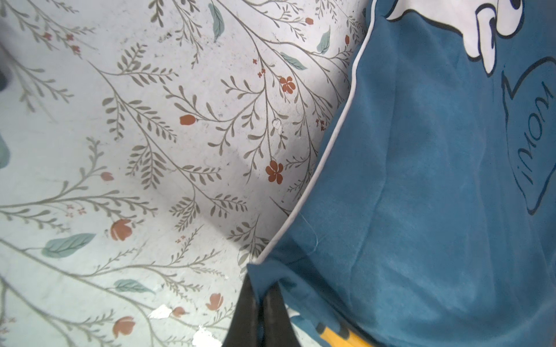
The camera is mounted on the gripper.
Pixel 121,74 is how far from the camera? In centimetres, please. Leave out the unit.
12.9
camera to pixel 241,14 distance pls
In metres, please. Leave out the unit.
0.165
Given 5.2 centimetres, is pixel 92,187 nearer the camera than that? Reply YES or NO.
NO
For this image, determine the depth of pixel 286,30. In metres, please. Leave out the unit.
0.182
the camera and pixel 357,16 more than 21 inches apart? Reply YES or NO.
NO
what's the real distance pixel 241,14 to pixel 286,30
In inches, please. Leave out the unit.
1.7
